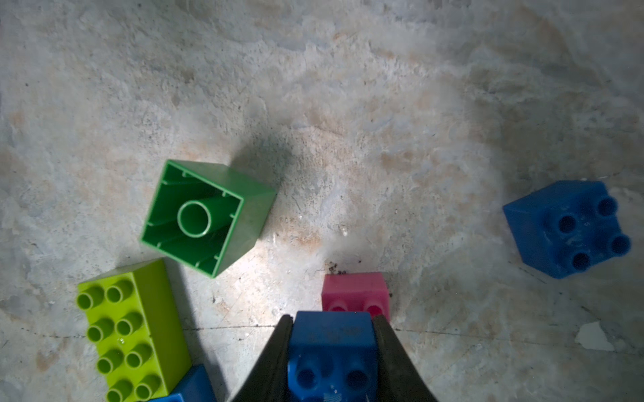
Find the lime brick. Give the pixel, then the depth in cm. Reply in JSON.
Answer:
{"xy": [128, 331], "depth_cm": 11.4}

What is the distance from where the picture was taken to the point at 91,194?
128 millimetres

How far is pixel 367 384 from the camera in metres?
0.070

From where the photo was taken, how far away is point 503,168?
11.7 cm

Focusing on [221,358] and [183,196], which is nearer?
[183,196]

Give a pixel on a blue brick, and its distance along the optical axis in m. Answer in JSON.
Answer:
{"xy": [333, 351], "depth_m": 0.072}

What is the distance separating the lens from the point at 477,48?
0.113 m

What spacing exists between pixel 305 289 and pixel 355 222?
4.5cm

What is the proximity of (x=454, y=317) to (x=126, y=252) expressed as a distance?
0.189 metres

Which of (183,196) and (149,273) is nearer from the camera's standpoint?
(183,196)

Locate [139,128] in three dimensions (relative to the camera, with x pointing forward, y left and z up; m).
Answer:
(0.123, 0.103, 0.036)

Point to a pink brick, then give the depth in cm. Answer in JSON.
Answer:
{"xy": [354, 290], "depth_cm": 10.6}

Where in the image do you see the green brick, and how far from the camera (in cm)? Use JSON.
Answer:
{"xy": [209, 215], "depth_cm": 8.6}

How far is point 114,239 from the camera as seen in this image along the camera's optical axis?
0.130m

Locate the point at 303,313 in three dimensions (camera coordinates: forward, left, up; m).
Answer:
(0.087, 0.009, -0.041)

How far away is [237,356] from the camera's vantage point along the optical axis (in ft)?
0.436

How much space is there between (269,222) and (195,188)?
40mm

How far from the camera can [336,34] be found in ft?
0.377

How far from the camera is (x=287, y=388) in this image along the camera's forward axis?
7.5cm

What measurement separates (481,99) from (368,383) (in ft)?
0.419
